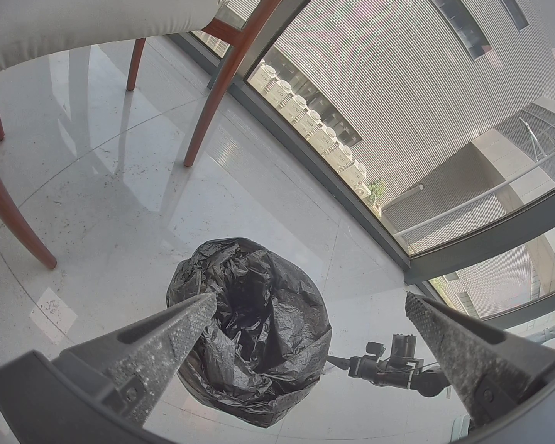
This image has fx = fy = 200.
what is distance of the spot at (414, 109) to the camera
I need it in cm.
58.4 cm.
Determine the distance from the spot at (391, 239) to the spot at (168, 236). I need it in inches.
41.3 in.
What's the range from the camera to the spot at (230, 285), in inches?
10.9 in.
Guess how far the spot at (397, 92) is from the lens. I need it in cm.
57.2 cm.
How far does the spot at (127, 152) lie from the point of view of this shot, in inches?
17.9 in.
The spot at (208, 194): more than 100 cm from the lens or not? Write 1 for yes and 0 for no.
0
